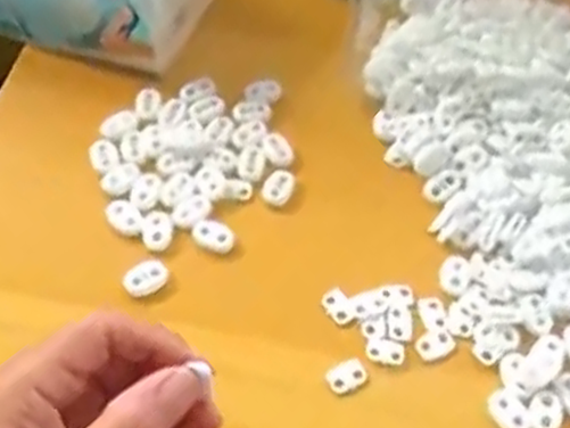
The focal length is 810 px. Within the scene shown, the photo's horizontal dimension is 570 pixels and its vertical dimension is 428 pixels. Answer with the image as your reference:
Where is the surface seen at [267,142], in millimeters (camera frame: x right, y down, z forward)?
(-10, -40, 458)

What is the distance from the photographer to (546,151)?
451 millimetres

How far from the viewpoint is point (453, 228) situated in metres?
0.43

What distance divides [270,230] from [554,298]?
15.1 centimetres

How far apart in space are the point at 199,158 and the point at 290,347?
121 millimetres

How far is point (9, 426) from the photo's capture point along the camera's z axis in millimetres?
293

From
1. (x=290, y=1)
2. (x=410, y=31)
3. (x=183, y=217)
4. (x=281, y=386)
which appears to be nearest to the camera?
(x=281, y=386)

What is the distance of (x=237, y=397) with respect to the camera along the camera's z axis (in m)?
0.38

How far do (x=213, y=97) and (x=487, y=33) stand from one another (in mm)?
172

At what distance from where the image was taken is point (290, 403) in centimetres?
38.3

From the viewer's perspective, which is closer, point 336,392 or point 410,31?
point 336,392

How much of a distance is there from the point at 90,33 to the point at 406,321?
0.25 metres

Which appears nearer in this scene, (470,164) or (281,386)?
(281,386)

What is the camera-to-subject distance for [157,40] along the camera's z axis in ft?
1.56

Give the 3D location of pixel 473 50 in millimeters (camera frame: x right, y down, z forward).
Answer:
(113, -98, 483)

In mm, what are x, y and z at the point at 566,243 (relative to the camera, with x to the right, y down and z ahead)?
(148, 15, 422)

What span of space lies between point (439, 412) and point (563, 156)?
0.538ft

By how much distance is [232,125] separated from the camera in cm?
46.4

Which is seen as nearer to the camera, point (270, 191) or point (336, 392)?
point (336, 392)

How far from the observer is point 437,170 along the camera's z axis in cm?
44.8

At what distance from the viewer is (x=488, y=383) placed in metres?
0.39

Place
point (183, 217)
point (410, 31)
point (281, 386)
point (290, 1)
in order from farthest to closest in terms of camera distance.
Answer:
point (290, 1), point (410, 31), point (183, 217), point (281, 386)
